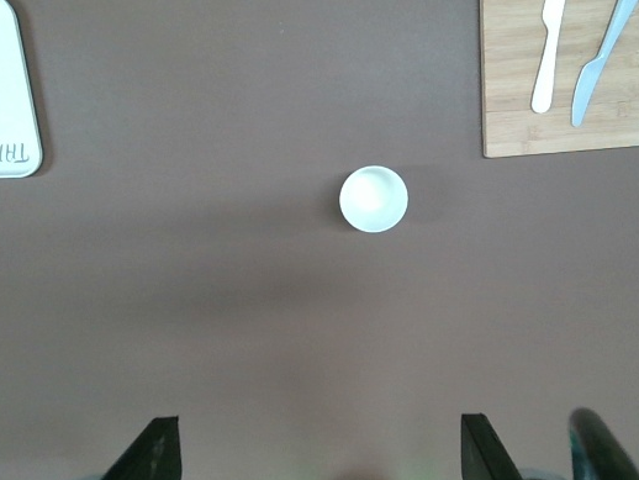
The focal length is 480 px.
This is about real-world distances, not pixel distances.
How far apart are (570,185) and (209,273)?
0.492 meters

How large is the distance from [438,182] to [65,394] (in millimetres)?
619

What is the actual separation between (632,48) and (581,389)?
45.8 cm

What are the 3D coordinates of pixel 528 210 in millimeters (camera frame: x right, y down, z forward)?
(273, -39, 606)

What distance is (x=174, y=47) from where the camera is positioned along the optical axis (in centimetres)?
59.8

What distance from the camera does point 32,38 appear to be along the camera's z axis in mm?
609

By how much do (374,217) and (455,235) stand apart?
12.6 cm

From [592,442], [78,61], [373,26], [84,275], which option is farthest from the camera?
[84,275]

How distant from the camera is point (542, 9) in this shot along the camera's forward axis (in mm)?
543

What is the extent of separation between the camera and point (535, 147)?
578 mm

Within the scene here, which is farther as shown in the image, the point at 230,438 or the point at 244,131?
the point at 230,438

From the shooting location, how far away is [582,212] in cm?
60.0

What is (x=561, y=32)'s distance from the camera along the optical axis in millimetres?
546

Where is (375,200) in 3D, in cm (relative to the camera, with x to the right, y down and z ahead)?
(6.9, -4.8, 58.2)

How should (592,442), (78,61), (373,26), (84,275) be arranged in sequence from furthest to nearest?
1. (84,275)
2. (78,61)
3. (373,26)
4. (592,442)

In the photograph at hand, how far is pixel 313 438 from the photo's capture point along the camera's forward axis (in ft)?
2.324

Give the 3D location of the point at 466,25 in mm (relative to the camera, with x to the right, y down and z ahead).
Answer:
(177, -257, 563)

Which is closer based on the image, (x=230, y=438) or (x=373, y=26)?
(x=373, y=26)

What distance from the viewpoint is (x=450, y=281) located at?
63.6 cm

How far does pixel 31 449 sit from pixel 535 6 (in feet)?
3.071

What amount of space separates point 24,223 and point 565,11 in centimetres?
73.9

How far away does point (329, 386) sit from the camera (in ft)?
2.253
